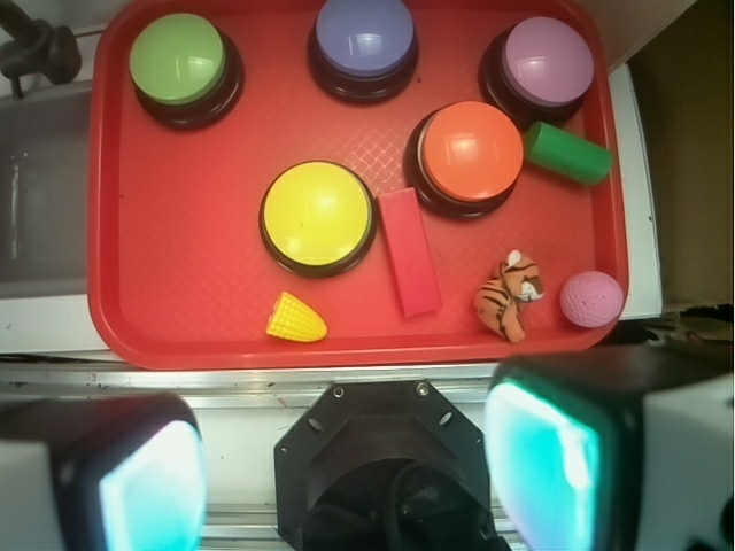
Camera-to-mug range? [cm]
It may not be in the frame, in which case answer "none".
none
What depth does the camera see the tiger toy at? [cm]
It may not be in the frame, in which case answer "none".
25.0 centimeters
